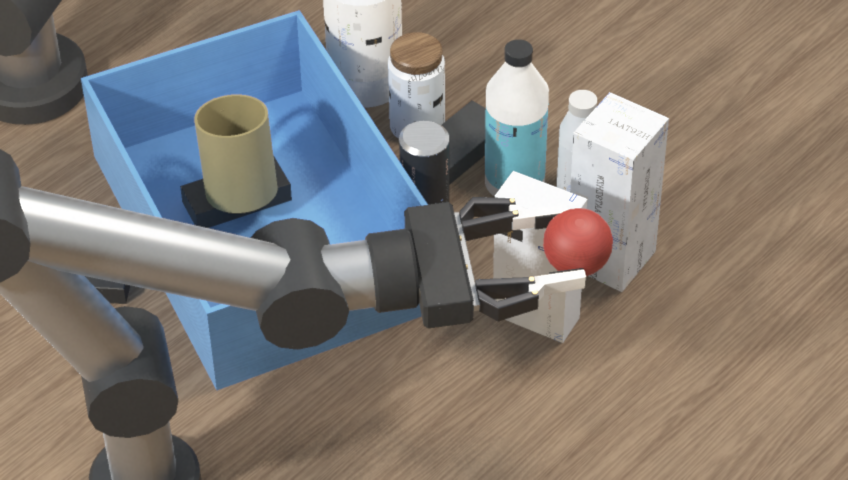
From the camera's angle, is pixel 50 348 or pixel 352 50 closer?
pixel 50 348

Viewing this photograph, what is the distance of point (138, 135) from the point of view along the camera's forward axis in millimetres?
2451

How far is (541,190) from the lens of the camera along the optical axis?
215.3 cm

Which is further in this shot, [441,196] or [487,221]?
[441,196]

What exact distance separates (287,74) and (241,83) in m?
0.057

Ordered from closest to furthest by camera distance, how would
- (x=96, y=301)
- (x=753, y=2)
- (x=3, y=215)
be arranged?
(x=3, y=215)
(x=96, y=301)
(x=753, y=2)

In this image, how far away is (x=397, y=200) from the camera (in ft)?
7.549

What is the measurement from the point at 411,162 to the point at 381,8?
21.9cm

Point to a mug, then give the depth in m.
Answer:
(236, 153), 2.280 m

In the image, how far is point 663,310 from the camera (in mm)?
2283

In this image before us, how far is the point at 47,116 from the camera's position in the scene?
2.481 metres

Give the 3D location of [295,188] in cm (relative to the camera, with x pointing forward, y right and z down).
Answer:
(240.8, -14.4, -5.8)

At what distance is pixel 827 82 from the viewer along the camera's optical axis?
252.2 cm

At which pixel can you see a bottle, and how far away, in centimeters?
(515, 119), 230.2 centimeters

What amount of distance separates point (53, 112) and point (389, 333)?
508 mm

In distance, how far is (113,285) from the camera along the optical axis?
2.282m

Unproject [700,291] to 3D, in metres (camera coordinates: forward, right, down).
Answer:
(2.301, 0.295, 0.055)

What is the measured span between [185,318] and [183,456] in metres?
0.187

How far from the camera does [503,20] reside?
2.603 meters
